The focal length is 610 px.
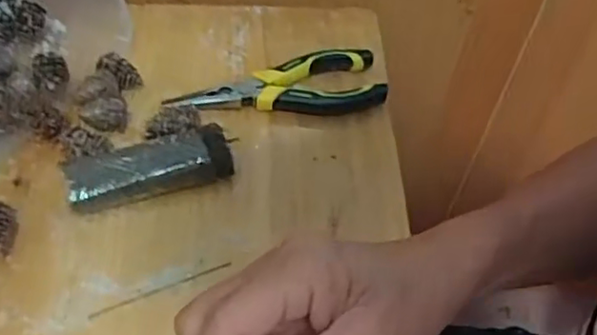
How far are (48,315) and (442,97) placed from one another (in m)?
0.526

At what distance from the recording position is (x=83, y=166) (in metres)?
0.388

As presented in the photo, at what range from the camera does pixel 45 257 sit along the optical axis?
0.375m

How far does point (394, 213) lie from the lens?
40.5cm

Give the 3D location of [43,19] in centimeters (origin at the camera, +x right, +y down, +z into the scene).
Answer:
(-20.0, -11.6, 48.0)

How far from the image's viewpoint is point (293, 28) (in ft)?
1.681

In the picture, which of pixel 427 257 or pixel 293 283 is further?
pixel 427 257

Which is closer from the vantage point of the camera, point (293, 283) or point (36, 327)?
point (293, 283)

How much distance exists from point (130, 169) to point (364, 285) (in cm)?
20.6

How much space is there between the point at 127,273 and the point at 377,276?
0.625ft

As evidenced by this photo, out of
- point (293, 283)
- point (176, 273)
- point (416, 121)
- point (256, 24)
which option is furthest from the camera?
point (416, 121)

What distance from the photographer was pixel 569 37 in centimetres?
64.4

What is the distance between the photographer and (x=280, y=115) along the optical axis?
44.9 cm

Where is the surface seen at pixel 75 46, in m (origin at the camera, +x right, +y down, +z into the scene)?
(-0.174, -0.095, 0.477)

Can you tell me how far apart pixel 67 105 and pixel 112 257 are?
131 millimetres

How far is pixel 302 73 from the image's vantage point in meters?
0.466

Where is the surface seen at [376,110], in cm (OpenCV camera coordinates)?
(5.7, -4.2, 45.2)

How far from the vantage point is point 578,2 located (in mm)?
610

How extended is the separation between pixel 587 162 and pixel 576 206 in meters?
0.033

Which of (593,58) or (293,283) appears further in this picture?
(593,58)

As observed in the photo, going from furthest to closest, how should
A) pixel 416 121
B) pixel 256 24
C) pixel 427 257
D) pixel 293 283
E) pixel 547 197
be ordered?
1. pixel 416 121
2. pixel 256 24
3. pixel 547 197
4. pixel 427 257
5. pixel 293 283

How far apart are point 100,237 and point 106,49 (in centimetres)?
16.7

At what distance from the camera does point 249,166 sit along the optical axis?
0.412 metres
